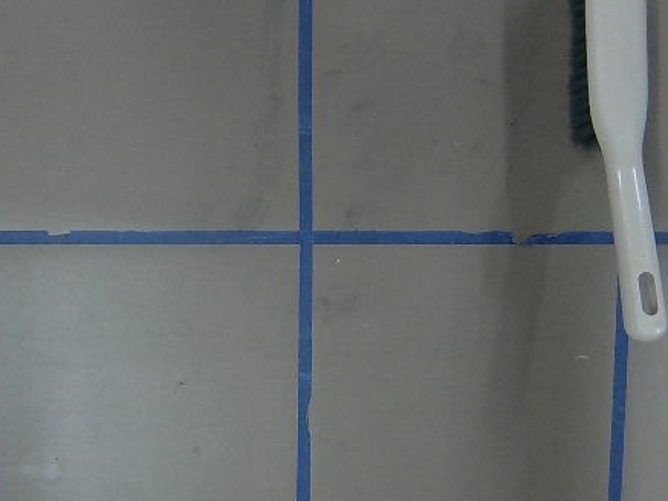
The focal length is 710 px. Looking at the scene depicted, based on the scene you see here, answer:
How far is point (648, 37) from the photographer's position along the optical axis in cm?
53.2

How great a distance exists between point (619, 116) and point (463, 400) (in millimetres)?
229

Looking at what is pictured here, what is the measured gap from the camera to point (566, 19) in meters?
0.528

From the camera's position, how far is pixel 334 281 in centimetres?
52.7

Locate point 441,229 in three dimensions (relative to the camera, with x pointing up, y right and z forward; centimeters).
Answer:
(1.5, 7.9, 52.9)

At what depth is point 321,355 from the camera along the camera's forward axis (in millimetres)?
528

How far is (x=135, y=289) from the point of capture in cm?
52.0

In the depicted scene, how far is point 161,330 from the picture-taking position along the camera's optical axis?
522 mm

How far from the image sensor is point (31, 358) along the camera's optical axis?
51.9 centimetres

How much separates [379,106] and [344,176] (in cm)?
5.7

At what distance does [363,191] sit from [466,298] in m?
0.112

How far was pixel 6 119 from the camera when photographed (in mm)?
511

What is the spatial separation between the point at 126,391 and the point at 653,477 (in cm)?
40.8

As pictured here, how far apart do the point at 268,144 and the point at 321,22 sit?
0.316ft

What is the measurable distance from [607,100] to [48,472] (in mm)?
483

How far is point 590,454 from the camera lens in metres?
0.540

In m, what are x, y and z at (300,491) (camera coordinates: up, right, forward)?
(-0.184, -0.026, 0.531)

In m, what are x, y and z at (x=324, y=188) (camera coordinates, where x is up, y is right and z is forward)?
(0.046, -0.007, 0.524)
